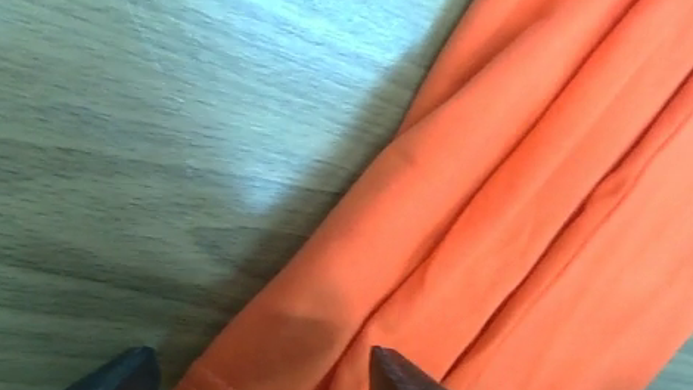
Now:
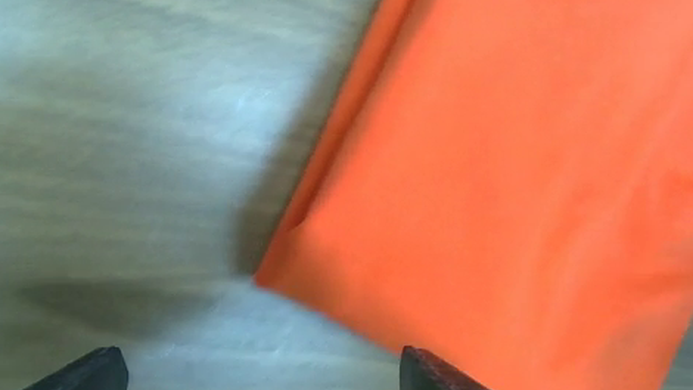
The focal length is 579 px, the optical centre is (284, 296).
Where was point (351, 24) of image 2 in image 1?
out of view
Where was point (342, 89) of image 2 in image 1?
out of view
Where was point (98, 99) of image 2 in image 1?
out of view
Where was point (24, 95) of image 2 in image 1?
out of view
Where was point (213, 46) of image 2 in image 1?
out of view
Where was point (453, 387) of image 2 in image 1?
on the gripper
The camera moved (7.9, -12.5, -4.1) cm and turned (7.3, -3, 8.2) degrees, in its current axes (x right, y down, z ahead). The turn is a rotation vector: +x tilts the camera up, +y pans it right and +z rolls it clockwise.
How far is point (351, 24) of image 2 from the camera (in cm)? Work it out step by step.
Same point in image 1: out of view, so can't triangulate
Depth by eye ≈ 17.4 cm
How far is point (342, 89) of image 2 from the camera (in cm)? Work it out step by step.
Same point in image 1: out of view, so can't triangulate
Depth by eye ≈ 17.7 cm
